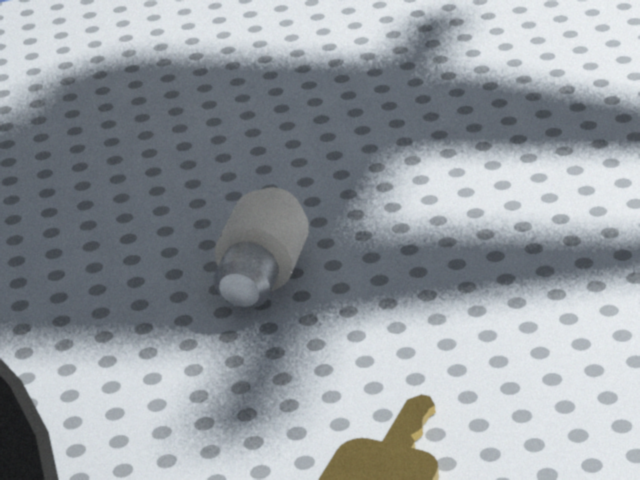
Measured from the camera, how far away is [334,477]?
0.45m

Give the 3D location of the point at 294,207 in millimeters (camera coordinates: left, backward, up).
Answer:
(7, -515, 9)

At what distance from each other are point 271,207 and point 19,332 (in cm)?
8.0

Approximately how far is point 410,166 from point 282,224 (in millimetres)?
67

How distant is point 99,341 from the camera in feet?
1.66

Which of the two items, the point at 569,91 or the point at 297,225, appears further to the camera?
the point at 569,91

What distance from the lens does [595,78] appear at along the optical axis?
23.18 inches

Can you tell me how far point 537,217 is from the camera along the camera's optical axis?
530 millimetres

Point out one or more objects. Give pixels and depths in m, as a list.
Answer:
- plug [259,246]: 0.502 m

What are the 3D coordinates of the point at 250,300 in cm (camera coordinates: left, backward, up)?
(1.9, -50.0, -1.7)

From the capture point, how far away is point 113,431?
474mm

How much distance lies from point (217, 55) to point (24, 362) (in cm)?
16.7

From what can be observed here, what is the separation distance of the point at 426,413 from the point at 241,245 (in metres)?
0.08

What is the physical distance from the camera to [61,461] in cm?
46.7

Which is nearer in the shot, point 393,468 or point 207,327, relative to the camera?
point 393,468

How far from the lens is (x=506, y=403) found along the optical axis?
46.6cm

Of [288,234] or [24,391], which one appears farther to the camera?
[288,234]

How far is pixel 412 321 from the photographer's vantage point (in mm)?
497
